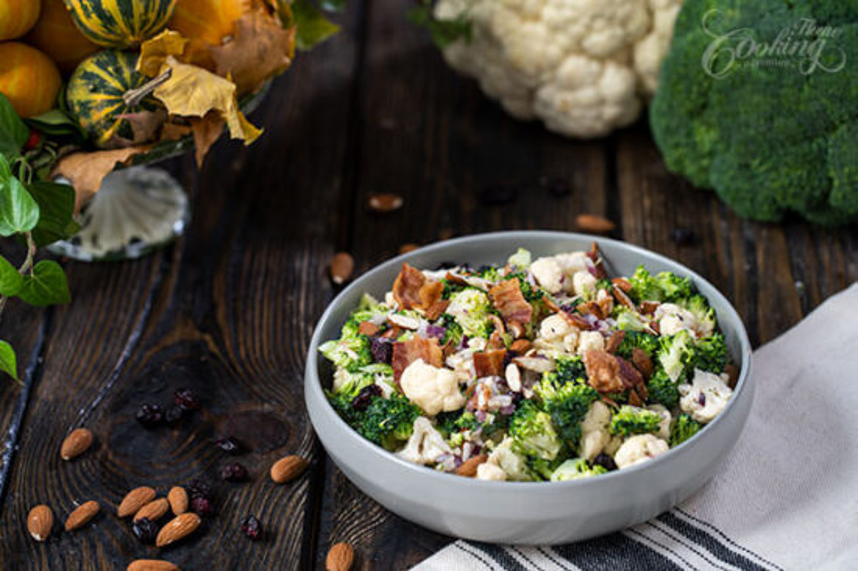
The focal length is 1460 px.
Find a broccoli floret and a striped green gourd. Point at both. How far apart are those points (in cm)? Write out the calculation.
Broccoli floret: at (567, 406), depth: about 81.1 cm
Striped green gourd: at (105, 94), depth: about 95.0 cm
Gap in the image plane: about 34.6 cm
Depth gap = 95.0 - 81.1 = 13.9 cm
Total distance = sqrt(gap in the image plane^2 + depth gap^2) = sqrt(34.6^2 + 13.9^2) = 37.3 cm
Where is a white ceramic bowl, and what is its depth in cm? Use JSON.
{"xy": [526, 496], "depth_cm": 78.4}
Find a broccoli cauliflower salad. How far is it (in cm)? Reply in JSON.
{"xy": [529, 367], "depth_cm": 84.2}
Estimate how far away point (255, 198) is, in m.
1.18
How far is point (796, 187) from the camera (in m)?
1.08
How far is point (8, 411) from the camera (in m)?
0.96
